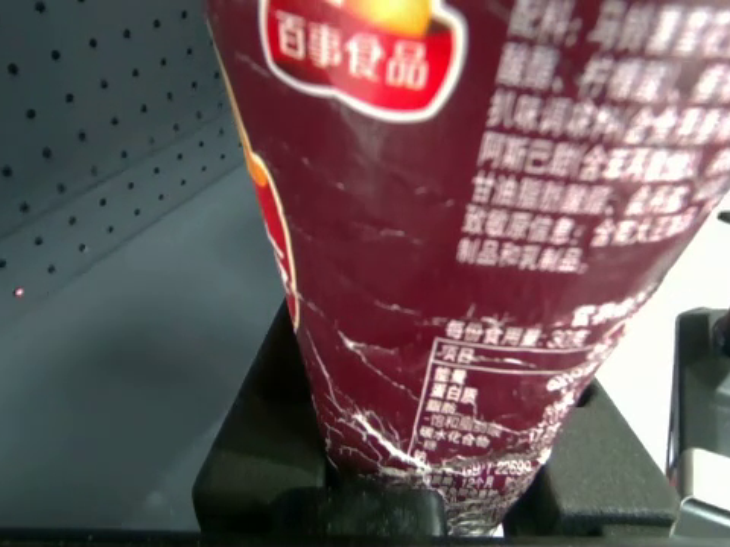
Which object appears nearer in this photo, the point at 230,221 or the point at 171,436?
the point at 171,436

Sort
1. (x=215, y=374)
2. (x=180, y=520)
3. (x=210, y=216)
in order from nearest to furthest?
(x=180, y=520) → (x=215, y=374) → (x=210, y=216)

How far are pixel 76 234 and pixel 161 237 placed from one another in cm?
6.2

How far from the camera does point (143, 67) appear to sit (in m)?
0.33

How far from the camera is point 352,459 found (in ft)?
0.23

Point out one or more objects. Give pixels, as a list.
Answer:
- held can (488,228)

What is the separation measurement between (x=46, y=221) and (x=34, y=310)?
0.195 feet

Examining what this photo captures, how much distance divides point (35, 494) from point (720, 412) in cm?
50.7

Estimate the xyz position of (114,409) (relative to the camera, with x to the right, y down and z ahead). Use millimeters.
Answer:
(-141, 77, 278)

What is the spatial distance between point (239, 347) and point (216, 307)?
37 millimetres

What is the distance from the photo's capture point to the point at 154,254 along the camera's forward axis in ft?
1.21

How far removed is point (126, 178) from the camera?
0.35 m

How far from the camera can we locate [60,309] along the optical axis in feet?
1.06

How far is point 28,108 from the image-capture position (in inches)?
10.67

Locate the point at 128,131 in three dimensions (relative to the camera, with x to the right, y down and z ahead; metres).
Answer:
(-0.160, -0.096, 0.336)

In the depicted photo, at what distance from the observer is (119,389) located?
0.29 metres

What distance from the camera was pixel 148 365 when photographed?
302mm
